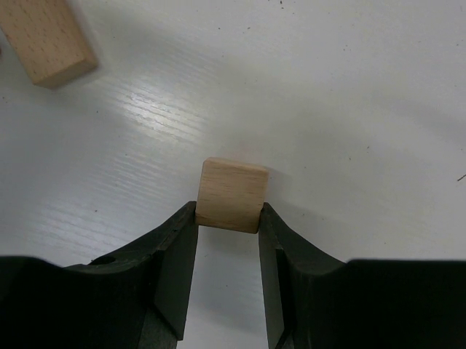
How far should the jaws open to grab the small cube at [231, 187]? Approximately 30 millimetres.
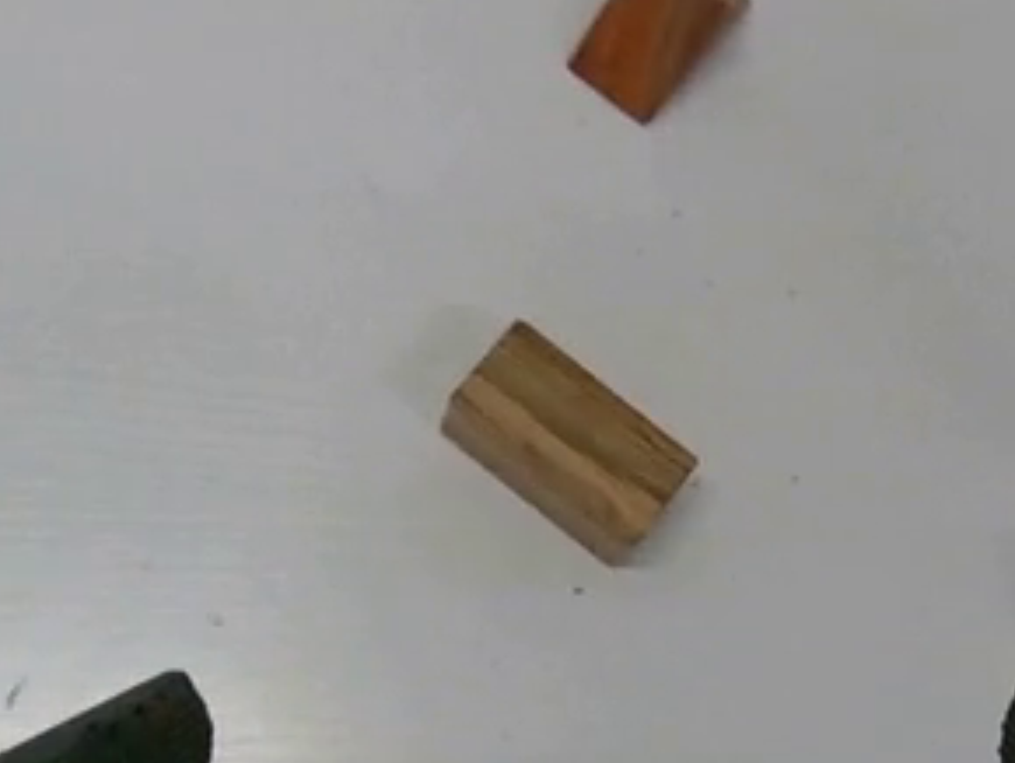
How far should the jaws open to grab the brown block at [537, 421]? Approximately 36 millimetres.
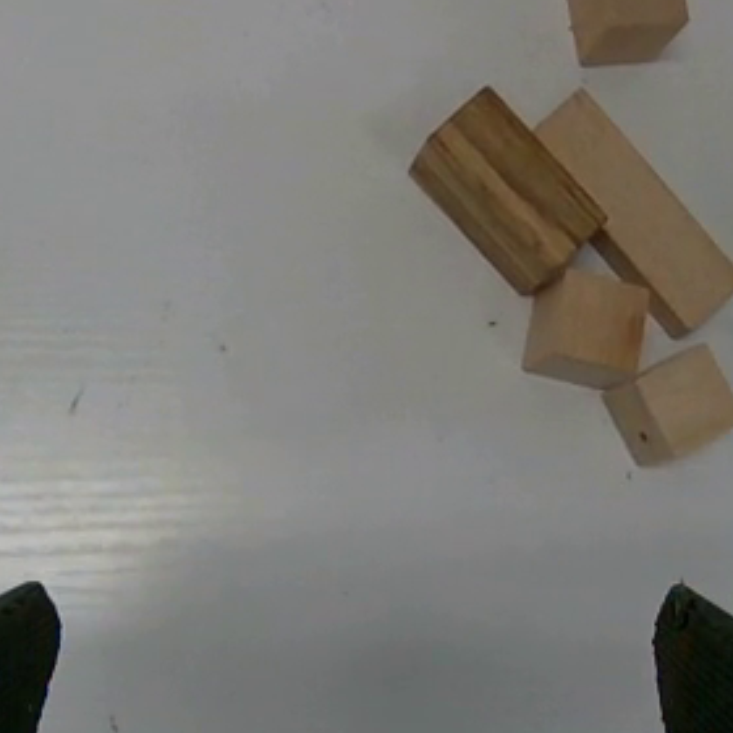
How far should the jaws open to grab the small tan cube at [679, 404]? Approximately 38 millimetres.
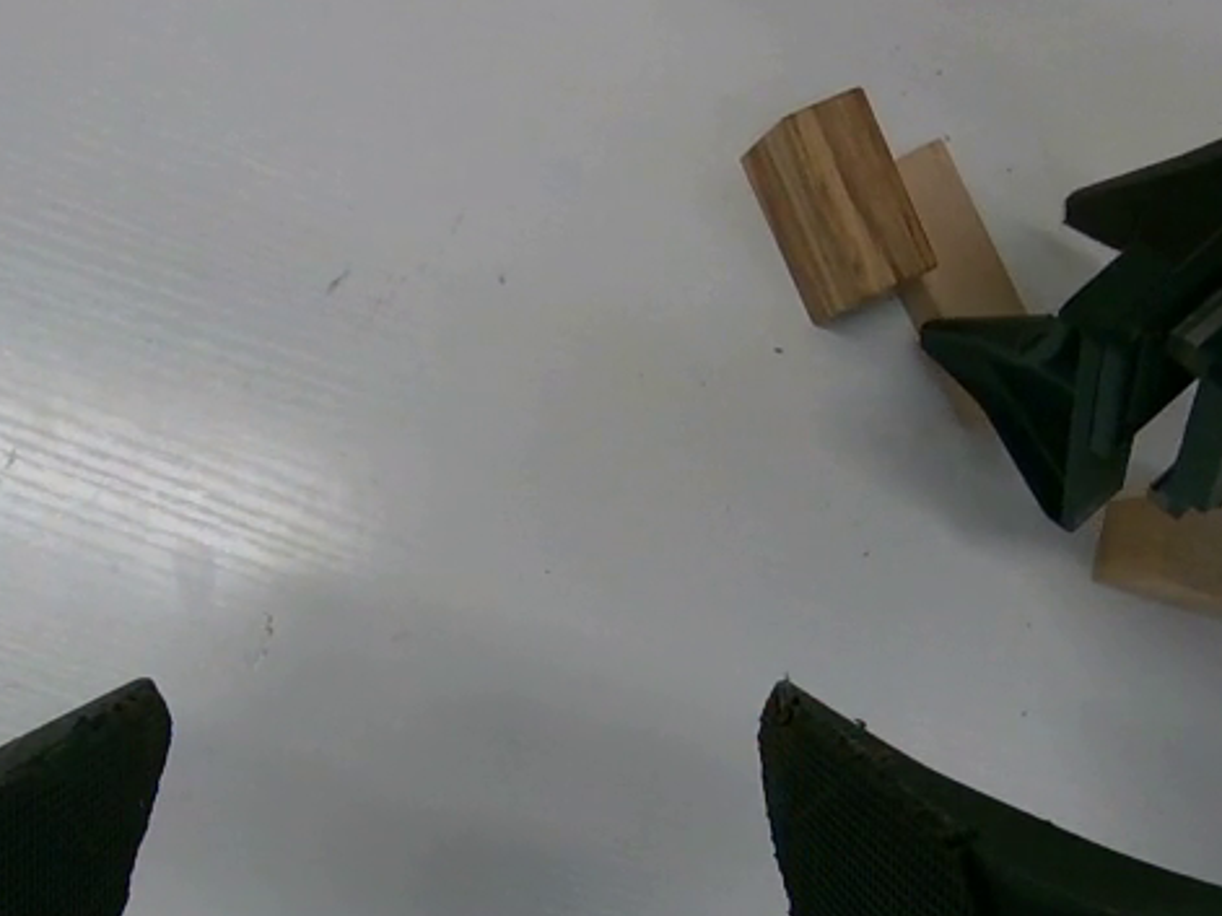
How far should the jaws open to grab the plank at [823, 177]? Approximately 39 millimetres.
